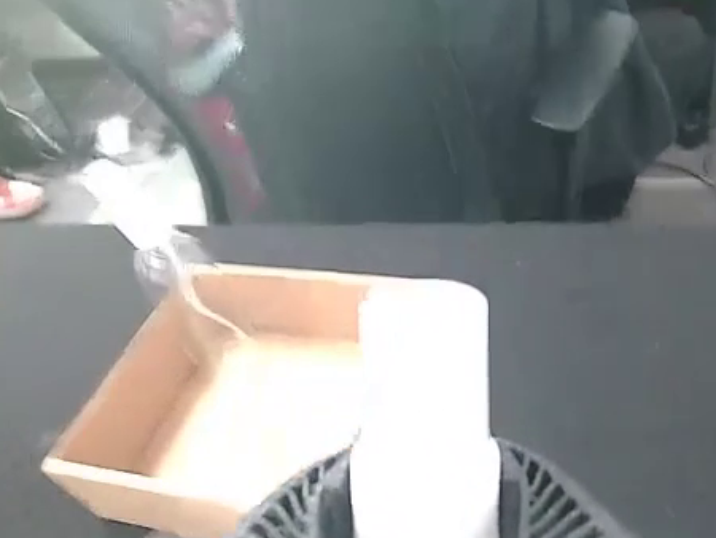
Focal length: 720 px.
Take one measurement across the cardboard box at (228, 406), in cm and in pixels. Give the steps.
Real size ≈ 15.3 cm
Endpoints: (142, 524), (328, 272)
Size in the image = √((328 − 142)² + (524 − 272)²) = 313 px
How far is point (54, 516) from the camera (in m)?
0.381
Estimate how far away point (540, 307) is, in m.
0.414
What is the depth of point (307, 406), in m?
0.395
